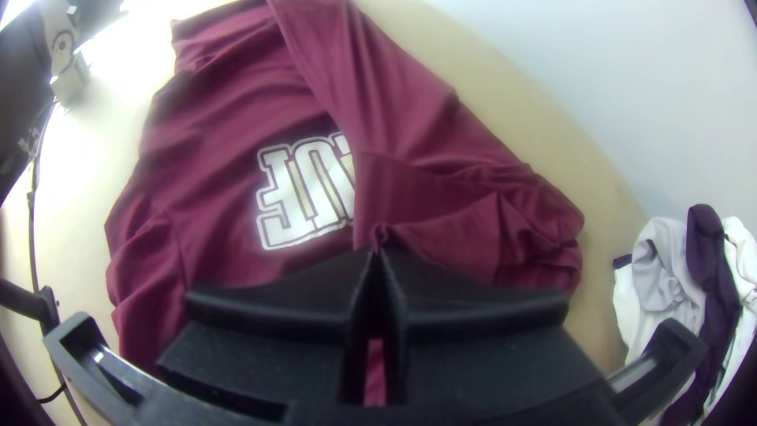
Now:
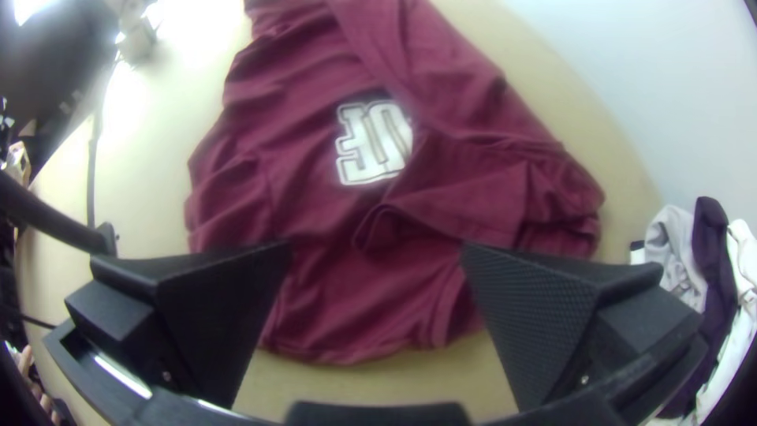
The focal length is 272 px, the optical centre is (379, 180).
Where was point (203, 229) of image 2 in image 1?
[120, 309]
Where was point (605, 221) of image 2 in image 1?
[584, 244]
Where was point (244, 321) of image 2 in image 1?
on the gripper
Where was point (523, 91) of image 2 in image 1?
[479, 109]
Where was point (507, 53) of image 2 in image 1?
[458, 67]
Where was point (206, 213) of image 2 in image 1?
[123, 289]
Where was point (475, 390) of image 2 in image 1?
out of view
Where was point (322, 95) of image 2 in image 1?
[242, 137]
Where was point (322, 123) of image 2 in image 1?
[240, 173]
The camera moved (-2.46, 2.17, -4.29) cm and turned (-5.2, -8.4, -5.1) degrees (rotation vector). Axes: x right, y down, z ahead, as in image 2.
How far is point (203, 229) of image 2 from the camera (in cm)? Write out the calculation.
Same point in image 1: (120, 309)
Lens distortion: too large to triangulate
Estimated depth ~ 16.9 cm
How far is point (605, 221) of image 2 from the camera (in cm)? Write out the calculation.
Same point in image 1: (584, 244)
Lens distortion: too large to triangulate
Estimated depth ~ 24.8 cm
